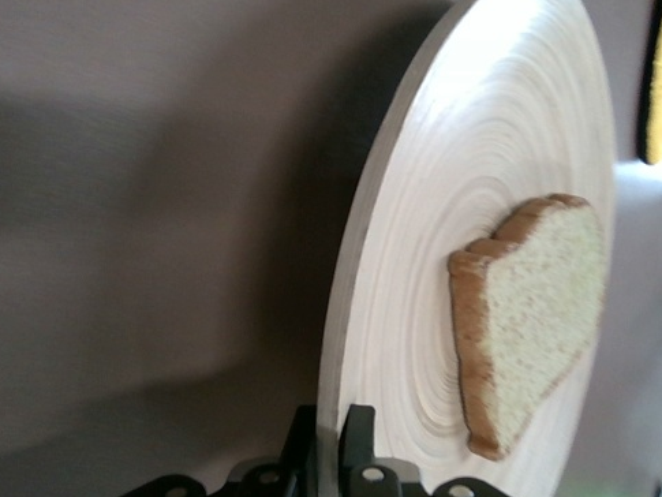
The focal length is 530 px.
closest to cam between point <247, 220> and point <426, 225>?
point <247, 220>
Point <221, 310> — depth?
17.8 centimeters
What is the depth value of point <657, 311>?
75.4 centimeters
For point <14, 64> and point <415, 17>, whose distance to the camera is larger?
point <415, 17>
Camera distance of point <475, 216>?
25.6 centimeters
